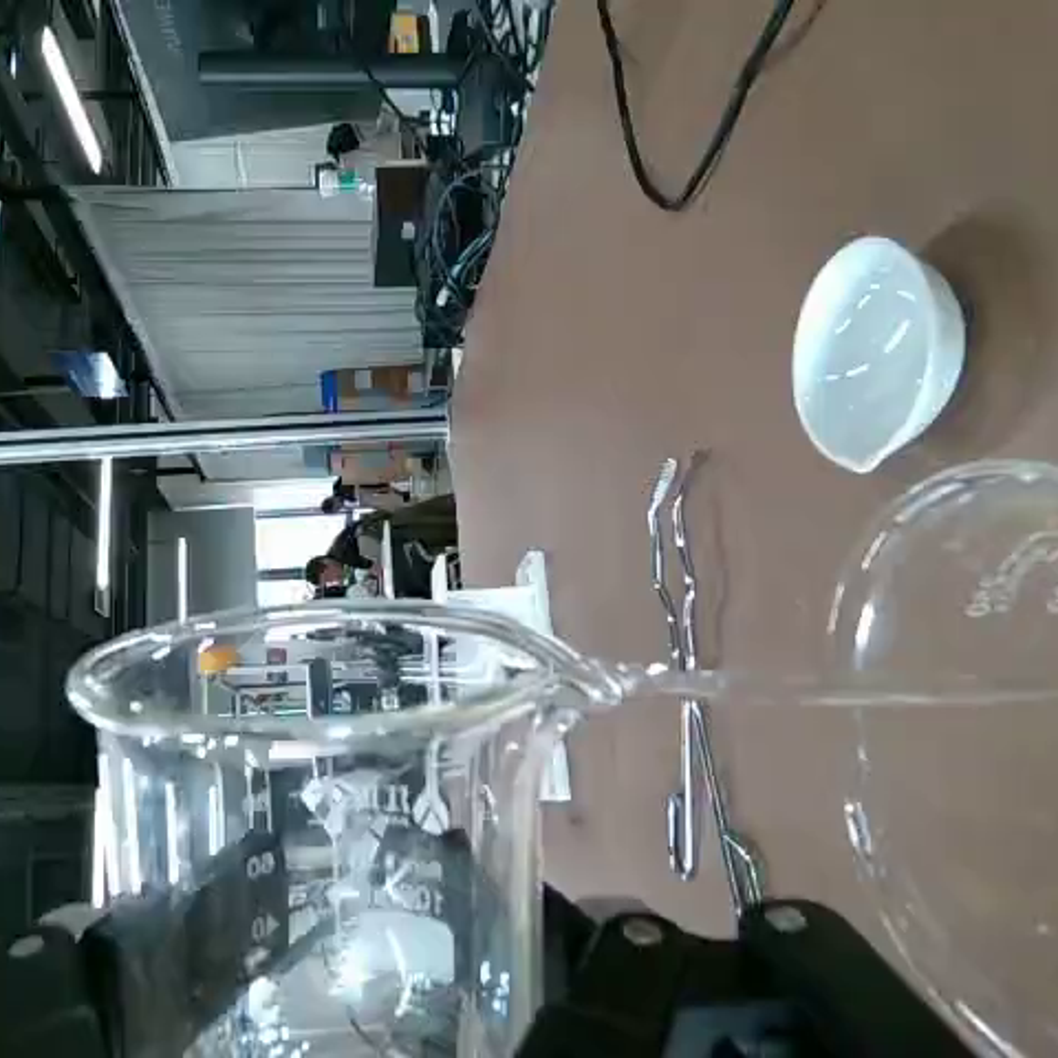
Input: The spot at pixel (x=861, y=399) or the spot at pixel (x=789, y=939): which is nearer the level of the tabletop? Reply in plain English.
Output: It's the spot at pixel (x=861, y=399).
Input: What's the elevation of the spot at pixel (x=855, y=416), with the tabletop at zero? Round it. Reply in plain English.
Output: Its height is 0.02 meters.
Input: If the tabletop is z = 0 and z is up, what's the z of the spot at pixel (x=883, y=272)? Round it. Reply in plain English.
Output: It's 0.02 meters up.
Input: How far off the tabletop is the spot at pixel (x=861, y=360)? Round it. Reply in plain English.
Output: It's 0.02 meters up.
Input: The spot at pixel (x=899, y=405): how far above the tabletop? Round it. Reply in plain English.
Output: Its height is 0.02 meters.
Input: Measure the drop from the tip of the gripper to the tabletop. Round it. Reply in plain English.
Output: I'd estimate 0.18 meters.
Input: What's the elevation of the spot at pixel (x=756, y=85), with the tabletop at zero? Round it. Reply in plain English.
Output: Its height is 0.00 meters.
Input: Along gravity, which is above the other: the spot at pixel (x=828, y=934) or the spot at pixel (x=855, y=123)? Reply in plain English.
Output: It's the spot at pixel (x=828, y=934).
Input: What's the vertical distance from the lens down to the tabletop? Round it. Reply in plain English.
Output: The camera is at 0.18 meters.
